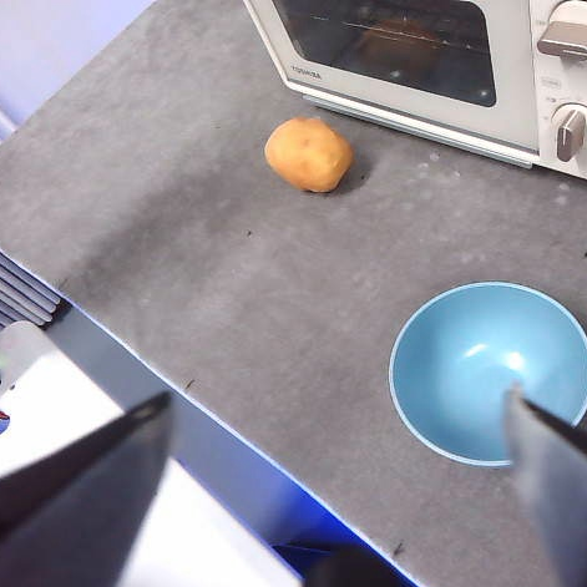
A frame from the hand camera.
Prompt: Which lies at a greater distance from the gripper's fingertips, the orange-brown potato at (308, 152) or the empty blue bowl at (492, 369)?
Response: the orange-brown potato

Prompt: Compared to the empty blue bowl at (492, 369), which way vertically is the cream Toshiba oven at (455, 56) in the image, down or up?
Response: up

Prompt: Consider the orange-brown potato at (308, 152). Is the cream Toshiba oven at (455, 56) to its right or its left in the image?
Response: right

